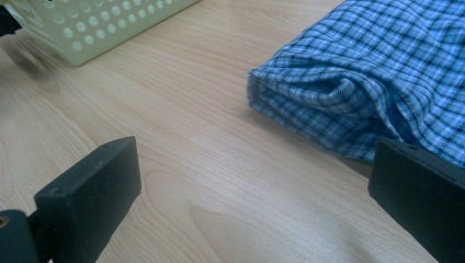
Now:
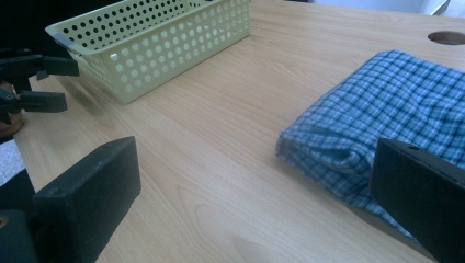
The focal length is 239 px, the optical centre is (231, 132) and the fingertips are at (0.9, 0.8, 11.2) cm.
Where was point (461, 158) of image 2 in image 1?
out of view
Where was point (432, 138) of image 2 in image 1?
[448, 67]
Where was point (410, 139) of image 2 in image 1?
[419, 71]
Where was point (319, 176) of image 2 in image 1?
[303, 124]
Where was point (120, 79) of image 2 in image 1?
[62, 34]
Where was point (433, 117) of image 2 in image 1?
[448, 42]
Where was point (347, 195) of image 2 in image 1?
[339, 145]
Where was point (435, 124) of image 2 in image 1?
[451, 49]
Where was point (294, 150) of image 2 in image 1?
[271, 96]
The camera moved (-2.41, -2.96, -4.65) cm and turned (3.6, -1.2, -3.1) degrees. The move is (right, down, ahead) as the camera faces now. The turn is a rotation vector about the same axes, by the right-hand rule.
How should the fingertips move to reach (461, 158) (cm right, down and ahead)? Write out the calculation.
In image 1: out of view, so can't triangulate
Estimated depth ≈ 17.5 cm
Right of the camera ≈ 17.0 cm
Down from the camera ≈ 1.9 cm
Offset = (right, down, depth) - fingertips = (17.0, 1.9, 17.5) - (0.9, 0.8, 11.2) = (16.1, 1.1, 6.3) cm
Between the fingers? no
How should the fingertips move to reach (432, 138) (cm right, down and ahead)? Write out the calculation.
In image 1: (448, 67)
Lens distortion: small
Corrected for the turn = (448, 67) rotated by (-3.6, 1.2, 3.1) degrees = (457, 94)
Shift in y = 94 - 138 = -44 px
Pixels from centre = 94 - 132 = -38 px
Depth = (focal length × move down - pixels from centre × move ahead) / shift = (239 × (-2.96) - (-38) × (-4.65)) / (-44) = (-707.44 - 176.7) / (-44) = -884.14 / (-44) = 20.1 cm
Right of the camera ≈ 17.1 cm
Down from the camera ≈ 0.6 cm
Offset = (right, down, depth) - fingertips = (17.1, 0.6, 20.1) - (0.9, 0.8, 11.2) = (16.2, -0.2, 8.9) cm
Between the fingers? no
